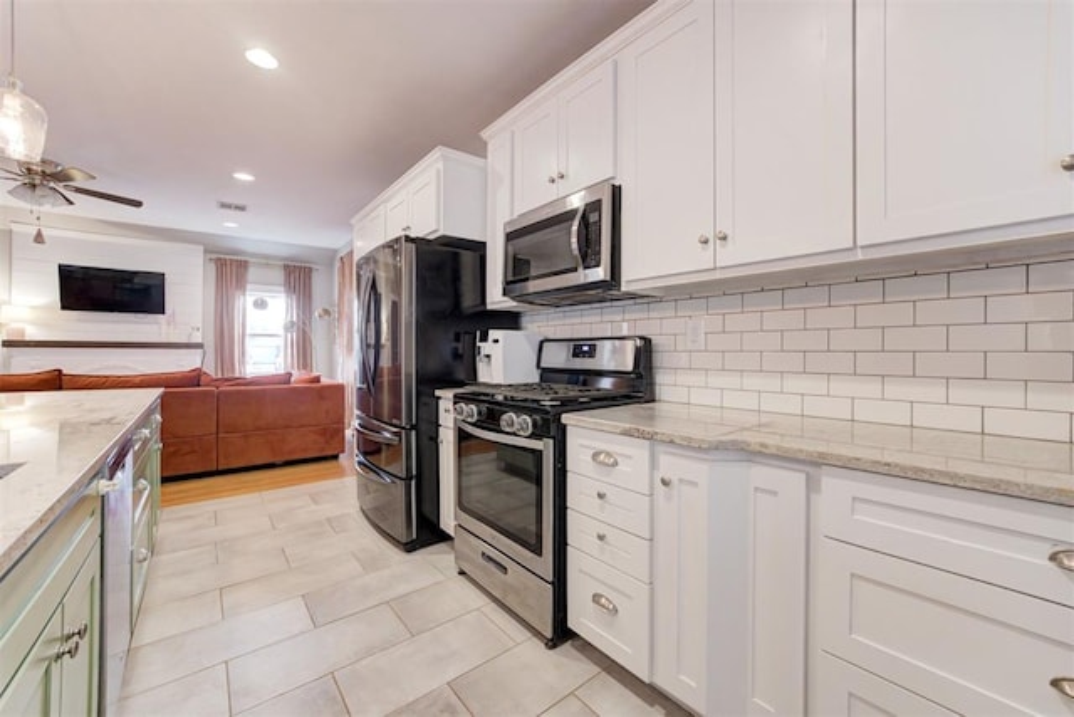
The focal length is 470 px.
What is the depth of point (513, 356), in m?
2.554
